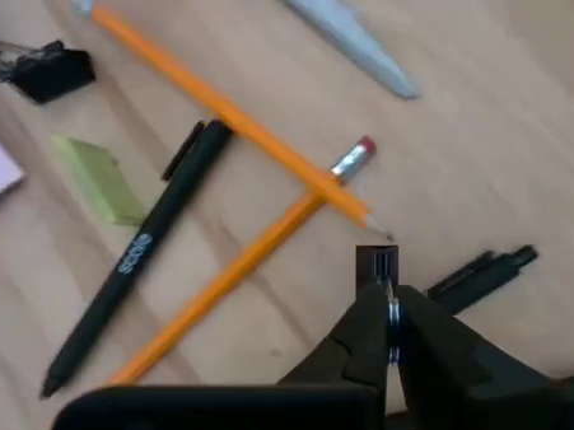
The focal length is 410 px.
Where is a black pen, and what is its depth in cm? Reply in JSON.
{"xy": [200, 152], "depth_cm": 16.9}
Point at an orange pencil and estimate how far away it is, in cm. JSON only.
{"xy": [322, 183], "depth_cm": 16.1}
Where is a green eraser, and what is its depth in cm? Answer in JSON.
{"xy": [89, 163], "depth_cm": 16.8}
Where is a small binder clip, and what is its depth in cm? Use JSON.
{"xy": [50, 70], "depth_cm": 17.7}
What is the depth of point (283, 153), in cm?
16.6
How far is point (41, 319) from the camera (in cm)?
18.1
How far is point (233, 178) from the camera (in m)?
0.17
